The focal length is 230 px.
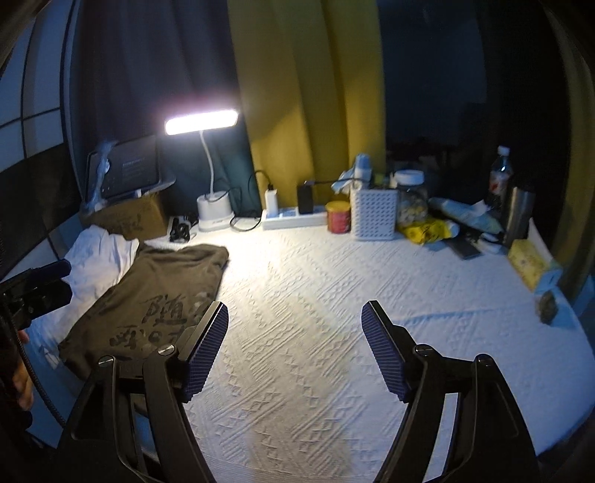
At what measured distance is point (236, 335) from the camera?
0.970 ft

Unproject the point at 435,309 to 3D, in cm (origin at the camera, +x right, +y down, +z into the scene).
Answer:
(21.3, 10.2, 29.1)

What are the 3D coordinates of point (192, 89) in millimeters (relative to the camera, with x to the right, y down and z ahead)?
(-242, -362, 413)

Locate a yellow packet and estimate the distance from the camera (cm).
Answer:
[424,230], 42.2 cm

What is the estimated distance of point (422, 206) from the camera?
0.427 m

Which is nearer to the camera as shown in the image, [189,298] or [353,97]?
[189,298]

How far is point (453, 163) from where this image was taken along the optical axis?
0.636 metres

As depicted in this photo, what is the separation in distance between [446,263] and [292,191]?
0.403 m

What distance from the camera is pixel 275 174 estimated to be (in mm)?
558

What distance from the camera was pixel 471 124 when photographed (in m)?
0.595

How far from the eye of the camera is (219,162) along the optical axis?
1.810ft

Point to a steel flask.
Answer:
(519, 212)

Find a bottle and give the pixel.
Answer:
(500,178)

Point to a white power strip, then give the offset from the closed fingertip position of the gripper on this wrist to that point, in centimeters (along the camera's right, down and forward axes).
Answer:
(294, 219), offset (-0.3, -9.1, 42.6)

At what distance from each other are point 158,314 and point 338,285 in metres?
0.301

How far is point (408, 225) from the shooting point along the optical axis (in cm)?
45.2

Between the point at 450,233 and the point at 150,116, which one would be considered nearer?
the point at 450,233

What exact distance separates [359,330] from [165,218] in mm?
574

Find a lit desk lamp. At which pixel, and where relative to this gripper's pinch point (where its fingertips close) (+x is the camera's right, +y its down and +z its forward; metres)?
(203, 121), offset (-0.186, -0.280, 0.260)

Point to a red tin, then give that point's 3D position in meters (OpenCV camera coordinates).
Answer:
[338,216], at (0.097, -0.057, 0.502)

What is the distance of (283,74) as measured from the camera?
15.25 inches

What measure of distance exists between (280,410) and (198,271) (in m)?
0.288

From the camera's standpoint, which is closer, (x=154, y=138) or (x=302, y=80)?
(x=302, y=80)
